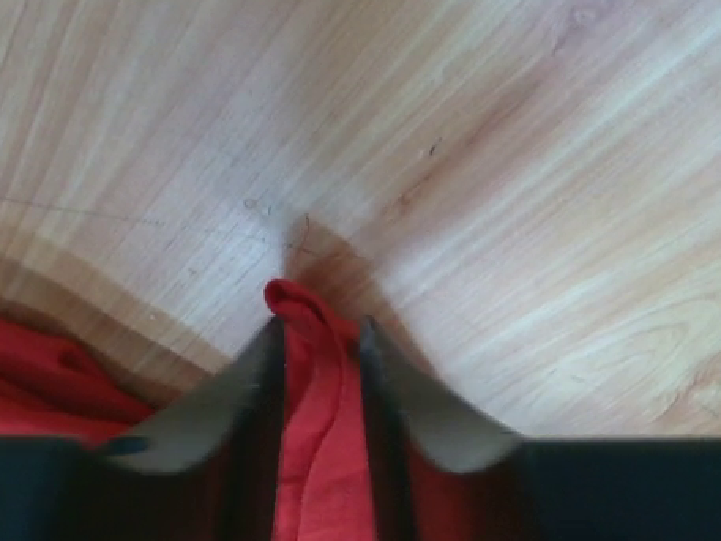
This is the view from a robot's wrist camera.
**Not the pixel distance, the real one: how far is the point at (x=183, y=406) from the point at (x=310, y=48)?
1: 3 inches 2: 6 inches**
1

**Which of these is closer to the viewer: the point at (x=666, y=410) or the point at (x=310, y=48)?
1: the point at (x=666, y=410) 2: the point at (x=310, y=48)**
2

**How far is the point at (x=183, y=406) from where the picture was taken?
1: 6 inches 2: 4 inches 3: 2 inches**
2

**camera to the point at (x=242, y=524) distance pls
1: 3 inches 2: 6 inches**
1

**Depth reading at the point at (x=172, y=5)?
1: 2 inches 2: 5 inches**
2

**What's the camera's distance to the point at (x=582, y=8)?
1: 9 inches 2: 5 inches 3: 16 inches**
2

**Estimate, in the real 3D scene, the distance from the point at (x=242, y=524) to the point at (x=666, y=410).
1: 22 inches 2: 11 inches 3: 6 inches 4: 42 inches**
3

